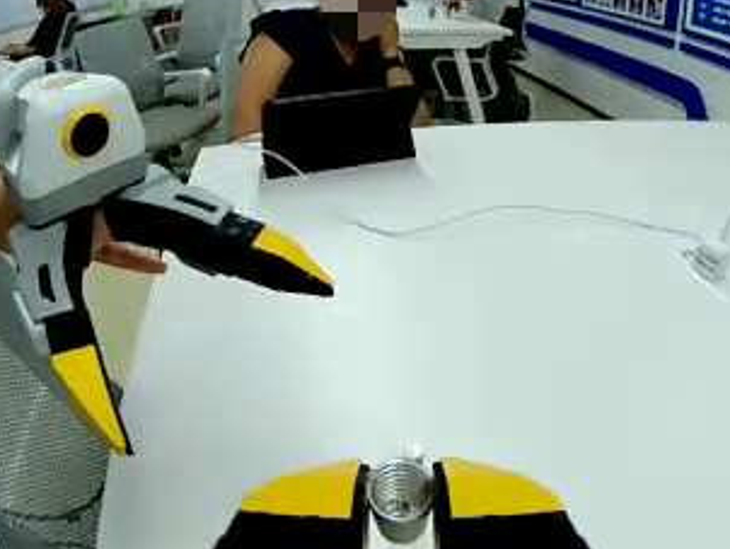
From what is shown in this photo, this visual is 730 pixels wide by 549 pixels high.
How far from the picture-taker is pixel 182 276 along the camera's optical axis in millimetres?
516

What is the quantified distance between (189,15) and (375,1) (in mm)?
2545

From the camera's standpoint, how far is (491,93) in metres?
2.424

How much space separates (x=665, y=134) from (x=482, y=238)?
60.3 cm

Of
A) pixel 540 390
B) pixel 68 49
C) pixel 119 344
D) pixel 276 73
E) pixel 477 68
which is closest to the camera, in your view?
pixel 540 390

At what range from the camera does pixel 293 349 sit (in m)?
0.423

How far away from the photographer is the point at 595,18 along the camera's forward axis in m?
3.026

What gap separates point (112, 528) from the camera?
0.276 metres

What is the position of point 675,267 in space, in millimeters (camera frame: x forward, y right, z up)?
(492, 344, 1)

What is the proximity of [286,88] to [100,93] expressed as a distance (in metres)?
0.956

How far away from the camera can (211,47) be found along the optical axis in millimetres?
2730

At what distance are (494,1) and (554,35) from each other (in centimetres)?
158.1

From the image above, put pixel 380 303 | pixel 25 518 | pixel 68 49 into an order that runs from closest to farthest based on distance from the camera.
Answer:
1. pixel 25 518
2. pixel 380 303
3. pixel 68 49

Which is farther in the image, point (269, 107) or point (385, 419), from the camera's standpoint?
point (269, 107)

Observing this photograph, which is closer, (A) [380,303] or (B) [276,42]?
(A) [380,303]

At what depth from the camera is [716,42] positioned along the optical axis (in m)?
1.984

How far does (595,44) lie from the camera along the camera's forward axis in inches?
123.18

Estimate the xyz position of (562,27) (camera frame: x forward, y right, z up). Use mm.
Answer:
(3503, 1561, 1956)

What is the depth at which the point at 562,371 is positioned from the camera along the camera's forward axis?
385 mm

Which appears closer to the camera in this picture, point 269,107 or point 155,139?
point 269,107

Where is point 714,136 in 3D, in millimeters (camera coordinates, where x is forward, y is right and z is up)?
(865, 737, 278)

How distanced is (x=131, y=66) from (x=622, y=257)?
8.003 feet

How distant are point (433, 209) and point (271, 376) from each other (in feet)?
1.047
